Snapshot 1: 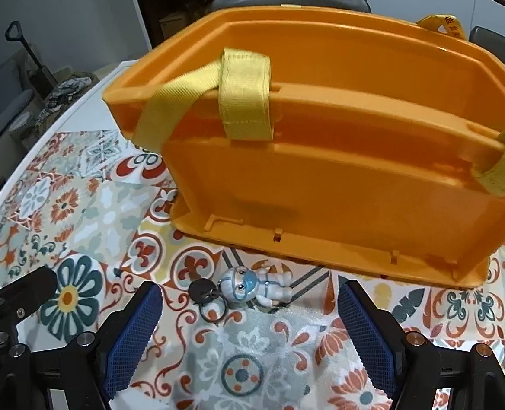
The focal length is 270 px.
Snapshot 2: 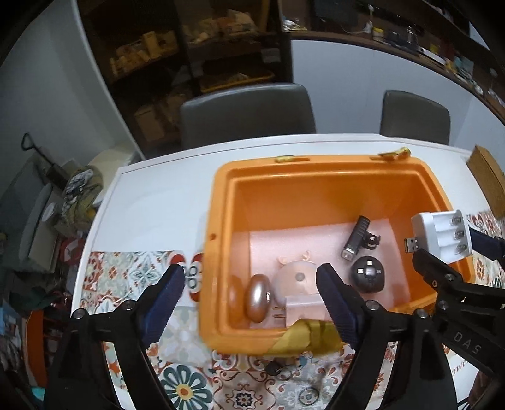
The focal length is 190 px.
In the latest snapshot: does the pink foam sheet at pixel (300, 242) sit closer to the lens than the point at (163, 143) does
yep
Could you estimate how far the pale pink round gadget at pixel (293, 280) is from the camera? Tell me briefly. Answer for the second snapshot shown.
234 mm or so.
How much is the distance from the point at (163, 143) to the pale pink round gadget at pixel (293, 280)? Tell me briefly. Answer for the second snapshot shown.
Straight line: 1054 mm.
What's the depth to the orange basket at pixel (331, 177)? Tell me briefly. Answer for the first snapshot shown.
Depth: 131 mm.
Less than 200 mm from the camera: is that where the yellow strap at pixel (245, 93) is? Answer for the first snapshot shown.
yep
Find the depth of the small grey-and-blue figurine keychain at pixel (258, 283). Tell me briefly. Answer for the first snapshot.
Somewhere near 182 mm.
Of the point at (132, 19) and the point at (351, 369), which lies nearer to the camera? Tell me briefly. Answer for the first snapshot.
The point at (351, 369), it seems.
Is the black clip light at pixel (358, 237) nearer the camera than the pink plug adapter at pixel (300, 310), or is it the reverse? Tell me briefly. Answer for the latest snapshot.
The pink plug adapter.
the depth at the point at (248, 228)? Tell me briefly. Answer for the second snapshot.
Close to 301 mm.
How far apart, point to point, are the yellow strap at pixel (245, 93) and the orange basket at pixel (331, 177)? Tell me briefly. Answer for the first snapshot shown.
They're about 61 mm apart.
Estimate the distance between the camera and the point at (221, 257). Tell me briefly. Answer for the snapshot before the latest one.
222 mm.
